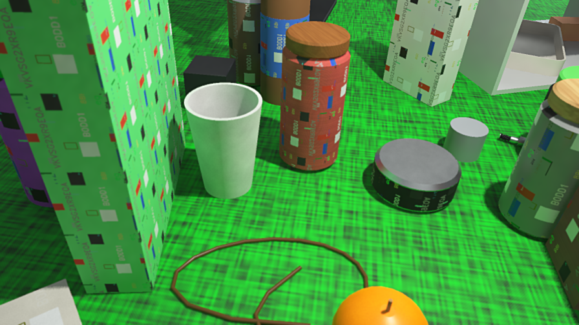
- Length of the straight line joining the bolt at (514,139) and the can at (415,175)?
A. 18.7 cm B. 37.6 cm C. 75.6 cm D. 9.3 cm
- A
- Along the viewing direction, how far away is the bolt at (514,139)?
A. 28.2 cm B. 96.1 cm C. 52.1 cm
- C
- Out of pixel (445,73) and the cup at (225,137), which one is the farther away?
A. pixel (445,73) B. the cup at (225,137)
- A
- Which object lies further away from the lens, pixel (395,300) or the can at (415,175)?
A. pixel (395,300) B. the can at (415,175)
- B
